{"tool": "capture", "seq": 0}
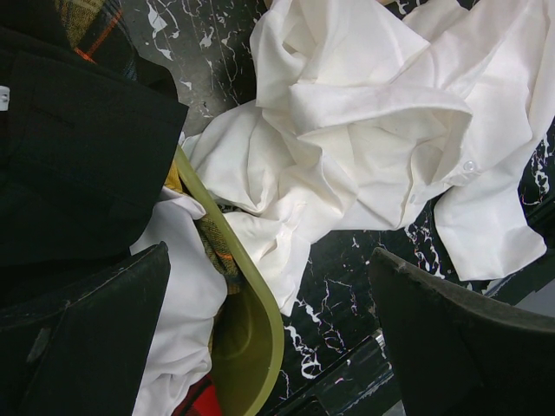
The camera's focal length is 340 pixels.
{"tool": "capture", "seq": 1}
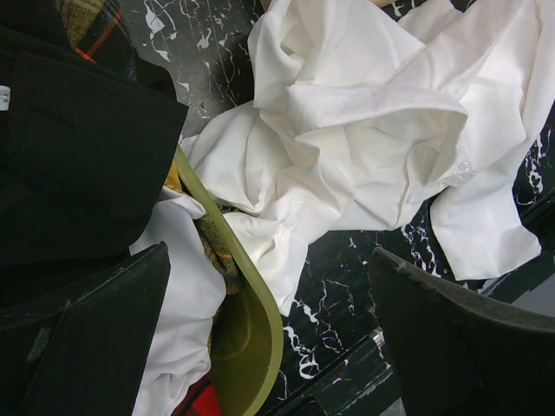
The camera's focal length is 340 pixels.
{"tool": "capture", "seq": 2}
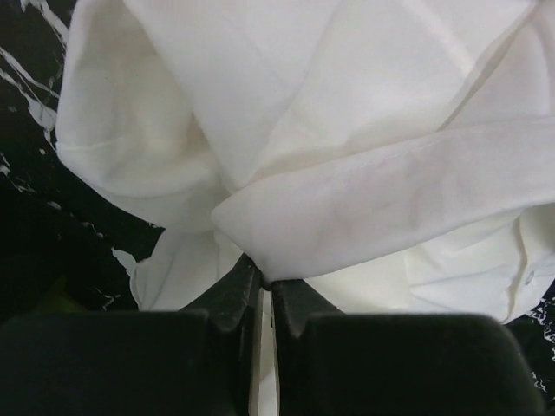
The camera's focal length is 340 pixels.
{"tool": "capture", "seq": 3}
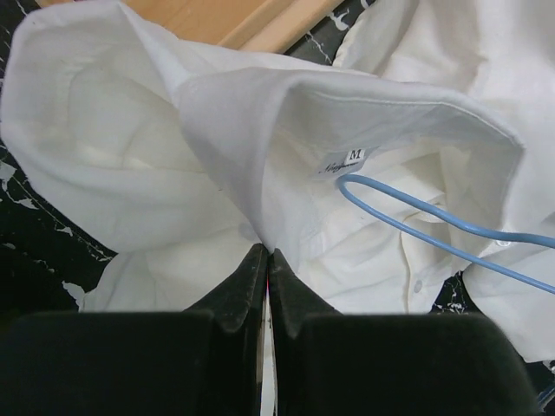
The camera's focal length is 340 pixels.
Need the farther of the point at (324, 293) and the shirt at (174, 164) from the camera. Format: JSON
{"estimate": "point at (324, 293)"}

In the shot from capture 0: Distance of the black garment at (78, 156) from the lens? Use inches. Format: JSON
{"estimate_in": 6.1}

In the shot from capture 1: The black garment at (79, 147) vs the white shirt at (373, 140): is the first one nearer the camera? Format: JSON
{"estimate": true}

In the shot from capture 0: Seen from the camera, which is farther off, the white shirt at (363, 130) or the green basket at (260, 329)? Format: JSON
{"estimate": "white shirt"}

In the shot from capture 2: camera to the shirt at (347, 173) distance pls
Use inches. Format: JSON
{"estimate_in": 5.4}

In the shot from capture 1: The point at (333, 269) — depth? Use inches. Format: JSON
{"estimate_in": 16.9}

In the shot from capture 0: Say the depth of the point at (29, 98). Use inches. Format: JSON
{"estimate_in": 5.5}

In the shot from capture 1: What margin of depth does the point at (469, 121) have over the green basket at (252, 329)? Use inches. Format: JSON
{"estimate_in": 5.0}

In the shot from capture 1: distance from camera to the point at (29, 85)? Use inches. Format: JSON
{"estimate_in": 5.4}

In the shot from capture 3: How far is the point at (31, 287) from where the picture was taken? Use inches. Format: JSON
{"estimate_in": 10.4}

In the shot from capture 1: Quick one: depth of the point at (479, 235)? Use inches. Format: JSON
{"estimate_in": 18.8}

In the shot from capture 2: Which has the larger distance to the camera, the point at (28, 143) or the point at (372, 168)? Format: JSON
{"estimate": "point at (28, 143)"}

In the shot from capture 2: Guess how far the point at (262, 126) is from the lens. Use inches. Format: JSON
{"estimate_in": 5.6}

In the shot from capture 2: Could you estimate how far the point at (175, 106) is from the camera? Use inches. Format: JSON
{"estimate_in": 5.9}

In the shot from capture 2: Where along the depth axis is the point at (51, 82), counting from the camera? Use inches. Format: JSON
{"estimate_in": 8.1}

